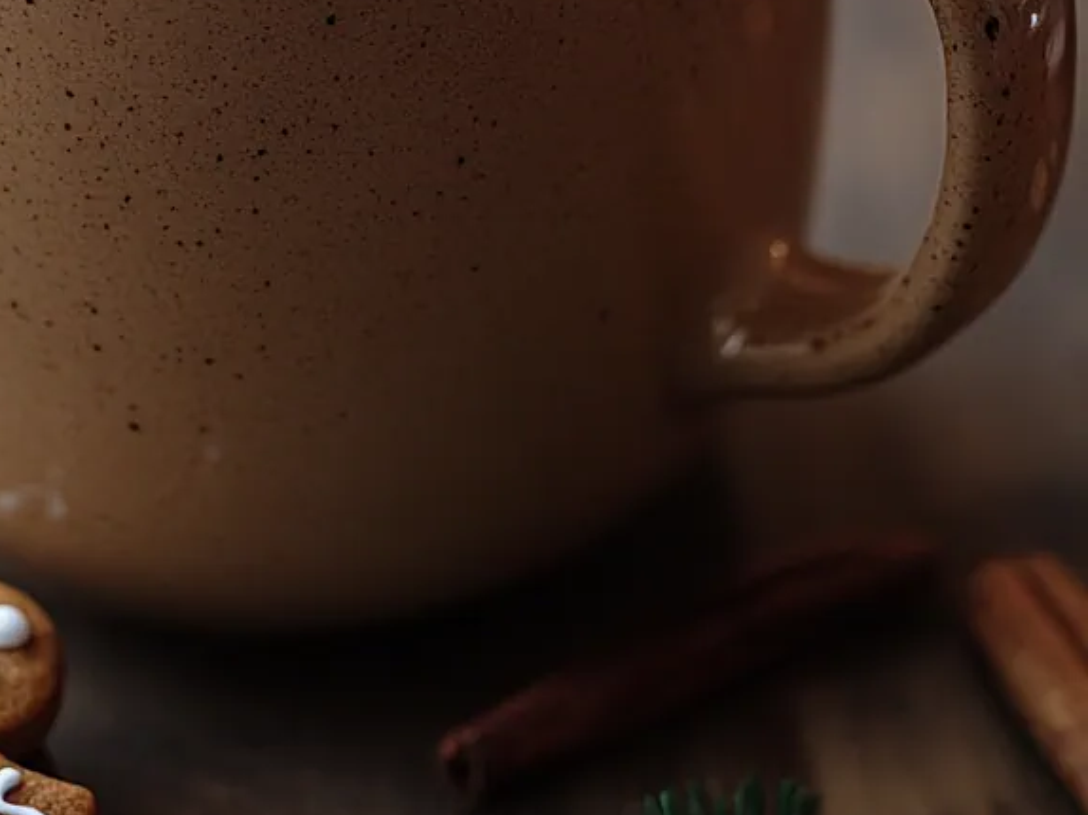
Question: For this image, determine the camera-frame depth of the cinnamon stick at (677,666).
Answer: 395 millimeters.

